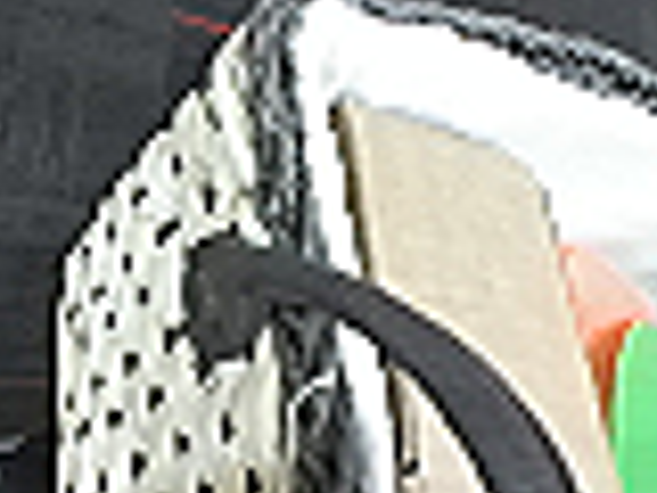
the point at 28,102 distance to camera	79.3cm
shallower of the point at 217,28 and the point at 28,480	the point at 28,480
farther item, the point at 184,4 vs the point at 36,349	the point at 184,4
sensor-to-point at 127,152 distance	83.8cm
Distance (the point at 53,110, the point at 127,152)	8.6cm
